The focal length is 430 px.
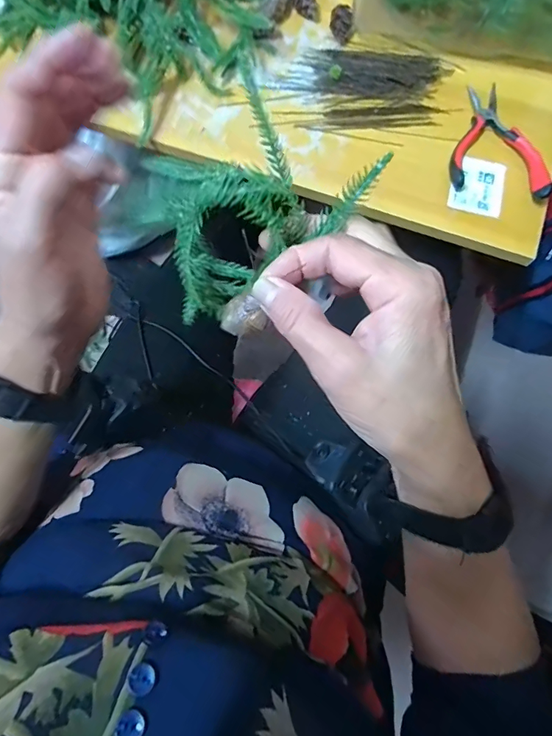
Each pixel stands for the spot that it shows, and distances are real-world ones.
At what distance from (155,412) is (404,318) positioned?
318 millimetres

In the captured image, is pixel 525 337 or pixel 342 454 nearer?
pixel 342 454

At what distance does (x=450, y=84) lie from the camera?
44.3 cm

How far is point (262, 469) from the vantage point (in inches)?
14.61

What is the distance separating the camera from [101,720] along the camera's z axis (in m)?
0.187

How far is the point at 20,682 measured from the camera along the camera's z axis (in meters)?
0.188

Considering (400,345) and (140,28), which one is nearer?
(400,345)

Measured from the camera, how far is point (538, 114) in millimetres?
436

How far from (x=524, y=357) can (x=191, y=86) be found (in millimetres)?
833

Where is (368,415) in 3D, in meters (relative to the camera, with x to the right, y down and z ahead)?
(0.039, 0.020, 0.183)

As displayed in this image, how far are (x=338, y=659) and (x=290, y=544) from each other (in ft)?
0.251

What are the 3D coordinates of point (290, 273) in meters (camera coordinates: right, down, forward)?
(0.007, -0.044, 0.202)

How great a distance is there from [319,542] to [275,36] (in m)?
0.508

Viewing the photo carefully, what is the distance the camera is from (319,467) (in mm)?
243

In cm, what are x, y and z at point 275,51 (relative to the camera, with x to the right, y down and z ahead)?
(0.0, -33.5, 45.6)

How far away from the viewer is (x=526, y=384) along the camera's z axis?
915 mm

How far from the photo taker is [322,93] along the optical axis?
17.36 inches

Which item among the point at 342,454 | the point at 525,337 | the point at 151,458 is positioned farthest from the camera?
the point at 525,337

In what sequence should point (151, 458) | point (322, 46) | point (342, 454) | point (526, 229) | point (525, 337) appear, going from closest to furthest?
1. point (342, 454)
2. point (151, 458)
3. point (526, 229)
4. point (322, 46)
5. point (525, 337)

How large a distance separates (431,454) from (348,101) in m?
0.399

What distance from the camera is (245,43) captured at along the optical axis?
0.438m

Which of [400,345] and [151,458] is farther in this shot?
[151,458]

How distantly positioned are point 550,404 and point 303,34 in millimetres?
806
